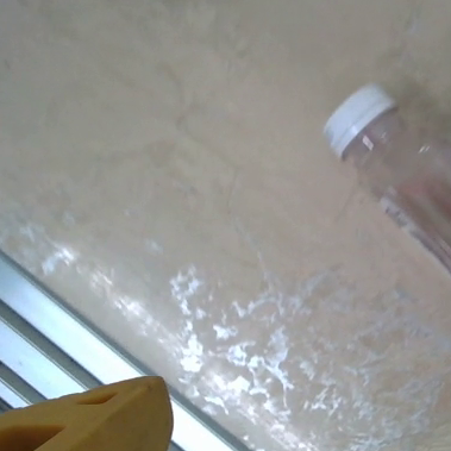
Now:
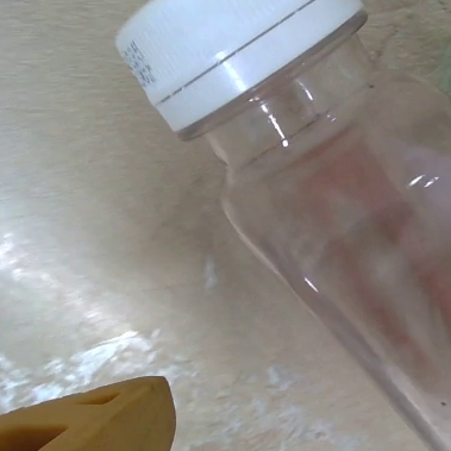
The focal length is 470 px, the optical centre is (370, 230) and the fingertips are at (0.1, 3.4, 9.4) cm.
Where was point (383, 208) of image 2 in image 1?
[408, 171]
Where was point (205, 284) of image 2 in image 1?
[358, 243]
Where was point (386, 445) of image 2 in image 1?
out of view
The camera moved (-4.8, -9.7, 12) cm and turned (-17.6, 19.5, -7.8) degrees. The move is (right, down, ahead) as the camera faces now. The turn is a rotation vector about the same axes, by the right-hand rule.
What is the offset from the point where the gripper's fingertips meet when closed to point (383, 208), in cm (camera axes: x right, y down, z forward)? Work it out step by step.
In image 1: (408, 171)
Lens distortion: small
Without the rotation = (408, 171) rotated by (17.6, -19.5, 7.8) degrees = (260, 3)
Parallax in y = 3 − 208 = -205 px
Pixels from centre = 3 − 230 = -227 px
Depth = (focal length × move down − pixels from centre × move ahead) ÷ parallax = (470 × (-9.7) − (-227) × 12) ÷ (-205) = (-4559 − (-2724)) ÷ (-205) = -1835 ÷ (-205) = 9.0 cm
Right of the camera = (x − centre x) × depth ÷ focal length = (383 − 370) × 9.0 ÷ 470 = 0.2 cm
Down from the camera = (y − centre y) × depth ÷ focal length = (208 − 230) × 9.0 ÷ 470 = -0.4 cm
Offset = (right, down, depth) − fingertips = (0.2, -0.4, 9.0) − (0.1, 3.4, 9.4) = (0.1, -3.8, -0.4) cm
Between the fingers? no
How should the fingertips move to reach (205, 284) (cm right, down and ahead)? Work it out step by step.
In image 1: (358, 243)
Lens distortion: small
Without the rotation = (358, 243) rotated by (17.6, -19.5, 7.8) degrees = (194, 76)
Parallax in y = 76 − 284 = -208 px
Pixels from centre = 76 − 230 = -154 px
Depth = (focal length × move down − pixels from centre × move ahead) ÷ parallax = (470 × (-9.7) − (-154) × 12) ÷ (-208) = (-4559 − (-1848)) ÷ (-208) = -2711 ÷ (-208) = 13.0 cm
Right of the camera = (x − centre x) × depth ÷ focal length = (205 − 370) × 13.0 ÷ 470 = -4.6 cm
Down from the camera = (y − centre y) × depth ÷ focal length = (284 − 230) × 13.0 ÷ 470 = 1.5 cm
Offset = (right, down, depth) − fingertips = (-4.6, 1.5, 13.0) − (0.1, 3.4, 9.4) = (-4.7, -1.9, 3.6) cm
Between the fingers? no
